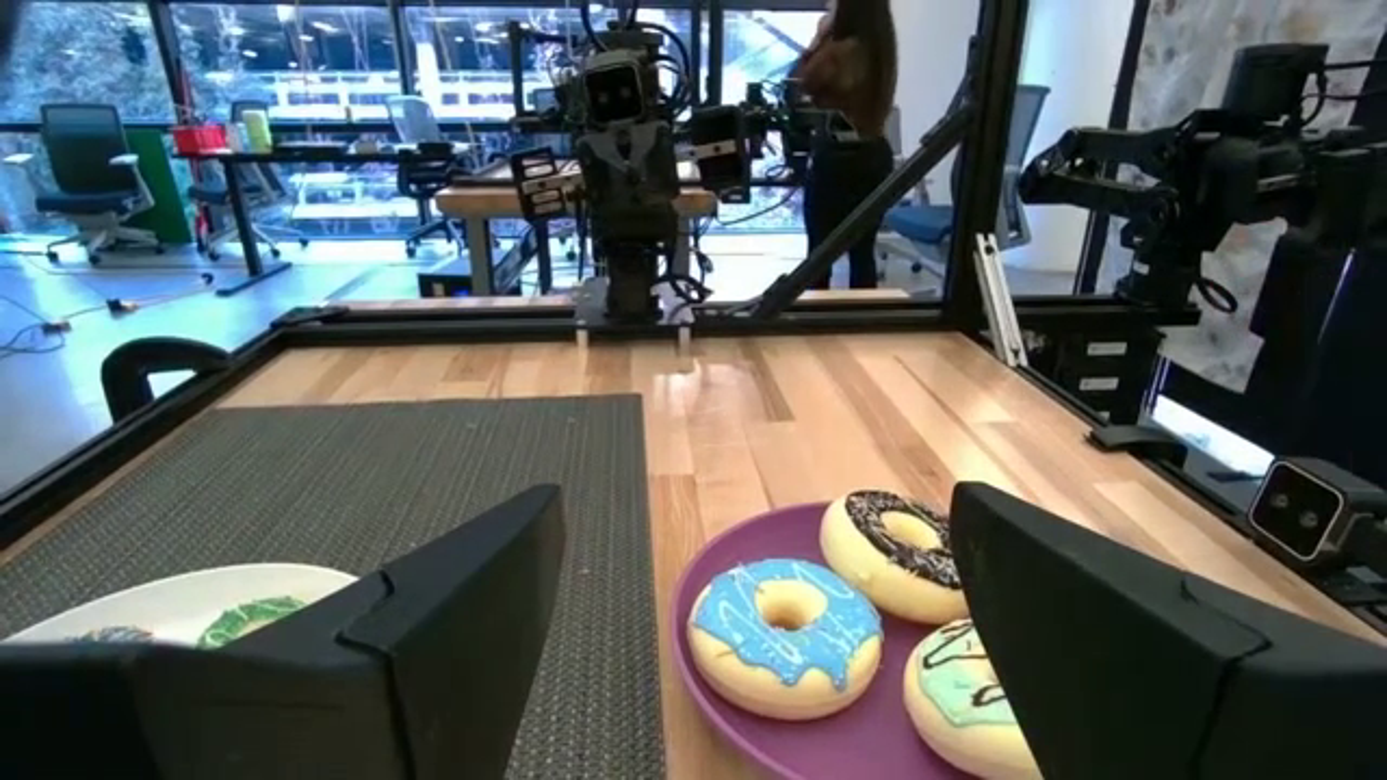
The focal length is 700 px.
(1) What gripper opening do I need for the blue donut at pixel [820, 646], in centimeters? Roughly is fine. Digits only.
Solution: 7
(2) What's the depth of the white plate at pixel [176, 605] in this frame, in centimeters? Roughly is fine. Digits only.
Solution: 33
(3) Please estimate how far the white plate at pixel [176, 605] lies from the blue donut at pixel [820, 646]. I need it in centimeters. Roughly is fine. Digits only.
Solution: 30
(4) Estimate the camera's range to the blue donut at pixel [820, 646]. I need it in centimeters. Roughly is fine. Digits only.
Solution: 28
